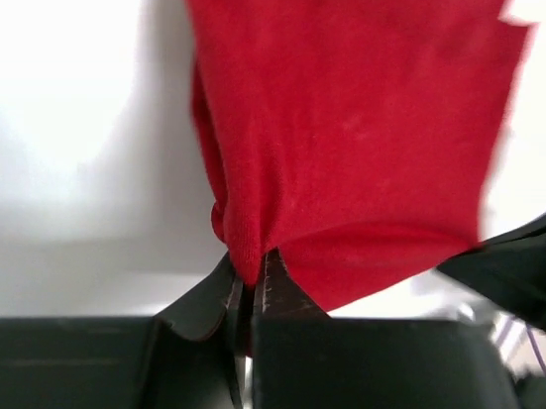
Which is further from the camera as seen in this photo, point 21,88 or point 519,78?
point 519,78

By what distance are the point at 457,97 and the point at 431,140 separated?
34 mm

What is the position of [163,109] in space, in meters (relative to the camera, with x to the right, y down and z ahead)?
(-0.042, -0.036, 0.148)

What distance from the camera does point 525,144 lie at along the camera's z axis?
0.371 meters

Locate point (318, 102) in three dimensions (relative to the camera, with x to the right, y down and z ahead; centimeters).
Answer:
(2.3, -5.1, 19.5)

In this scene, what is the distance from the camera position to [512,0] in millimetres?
256

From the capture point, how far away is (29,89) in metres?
0.120

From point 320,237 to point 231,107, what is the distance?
0.325ft

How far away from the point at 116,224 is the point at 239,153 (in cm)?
5.7

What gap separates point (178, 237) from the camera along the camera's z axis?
17.7 centimetres

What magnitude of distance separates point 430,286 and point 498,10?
26.3cm

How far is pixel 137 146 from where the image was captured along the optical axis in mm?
148

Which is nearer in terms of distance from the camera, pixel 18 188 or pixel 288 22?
pixel 18 188

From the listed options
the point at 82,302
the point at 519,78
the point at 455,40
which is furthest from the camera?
the point at 519,78

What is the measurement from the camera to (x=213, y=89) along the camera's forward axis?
6.02 inches

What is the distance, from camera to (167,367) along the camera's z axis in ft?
0.134

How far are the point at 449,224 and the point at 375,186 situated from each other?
0.284 feet

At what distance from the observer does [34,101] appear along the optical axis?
0.400 ft

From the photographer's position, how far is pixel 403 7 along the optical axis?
0.670 ft

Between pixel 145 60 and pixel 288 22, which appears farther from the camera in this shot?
pixel 288 22

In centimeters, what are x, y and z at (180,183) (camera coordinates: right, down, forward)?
(-3.9, -0.9, 16.6)

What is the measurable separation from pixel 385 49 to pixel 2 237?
7.73 inches

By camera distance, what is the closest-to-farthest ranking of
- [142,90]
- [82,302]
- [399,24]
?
[142,90] → [82,302] → [399,24]
